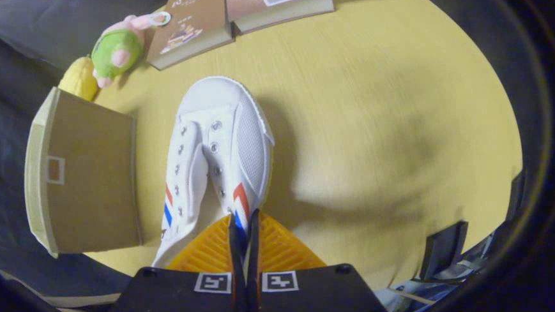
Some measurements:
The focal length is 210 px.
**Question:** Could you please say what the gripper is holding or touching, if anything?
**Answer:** Seemingly the striped shoe, at its near end.

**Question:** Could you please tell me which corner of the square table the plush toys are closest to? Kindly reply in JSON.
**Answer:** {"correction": "The table is not square; it has a rounded edge, so there is no such corner to name.", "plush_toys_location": "near the table's edge, at the upper left of the photo"}

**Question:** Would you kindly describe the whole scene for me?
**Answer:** The view looks down on a pale yellow wooden tabletop with a curved edge, where a white shoe with red and blue stripes lies near the middle. A brown box stands on the left, with small colourful soft toys and brown book-like items towards the top. The gripper's orange fingers and black mounts with printed markers reach in from the bottom, and the surroundings are dark.

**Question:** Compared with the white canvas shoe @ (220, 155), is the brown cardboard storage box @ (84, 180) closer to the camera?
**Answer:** No.

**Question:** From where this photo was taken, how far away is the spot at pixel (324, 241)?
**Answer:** 22.0 cm.

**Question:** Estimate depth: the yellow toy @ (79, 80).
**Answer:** 32.7 cm.

